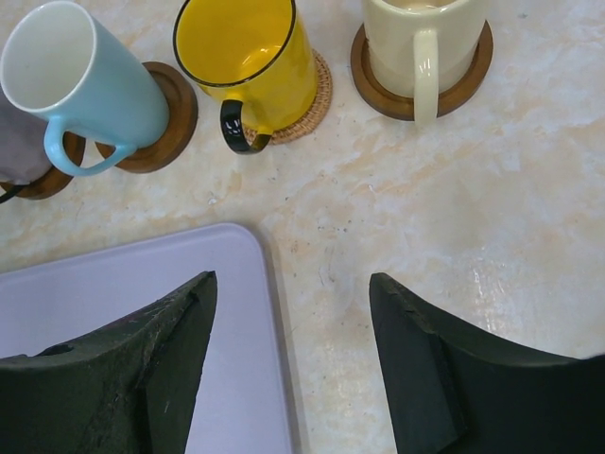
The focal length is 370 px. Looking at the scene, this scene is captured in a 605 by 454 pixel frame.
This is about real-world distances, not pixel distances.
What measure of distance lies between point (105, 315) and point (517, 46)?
0.413m

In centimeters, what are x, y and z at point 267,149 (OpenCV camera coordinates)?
(-3.0, -7.0, 32.2)

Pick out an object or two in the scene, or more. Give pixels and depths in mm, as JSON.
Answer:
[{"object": "lighter woven coaster", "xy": [319, 99], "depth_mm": 310}, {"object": "blue-handled cup", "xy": [85, 80], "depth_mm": 240}, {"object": "yellow-orange cup", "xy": [250, 52], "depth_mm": 318}, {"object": "cream cup", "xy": [425, 33], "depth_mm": 210}]

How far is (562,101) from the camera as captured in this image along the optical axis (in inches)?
10.63

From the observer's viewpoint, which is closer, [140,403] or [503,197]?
[140,403]

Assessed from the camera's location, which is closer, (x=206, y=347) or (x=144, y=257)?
(x=206, y=347)

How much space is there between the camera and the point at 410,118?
0.290m

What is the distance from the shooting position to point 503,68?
11.20 inches

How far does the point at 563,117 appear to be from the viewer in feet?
0.880

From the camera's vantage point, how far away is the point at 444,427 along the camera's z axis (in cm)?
7.6

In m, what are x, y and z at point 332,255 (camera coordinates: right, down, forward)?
(0.024, 0.020, 0.294)

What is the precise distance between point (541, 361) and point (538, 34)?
1.027ft

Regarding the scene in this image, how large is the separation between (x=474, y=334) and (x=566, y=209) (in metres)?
0.230

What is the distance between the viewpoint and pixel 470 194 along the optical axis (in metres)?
0.275

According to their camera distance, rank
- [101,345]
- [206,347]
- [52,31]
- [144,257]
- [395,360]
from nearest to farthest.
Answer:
[101,345]
[395,360]
[206,347]
[52,31]
[144,257]

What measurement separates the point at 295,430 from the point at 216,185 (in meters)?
0.210

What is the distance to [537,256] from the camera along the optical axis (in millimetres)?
258

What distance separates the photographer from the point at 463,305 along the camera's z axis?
26.5 cm
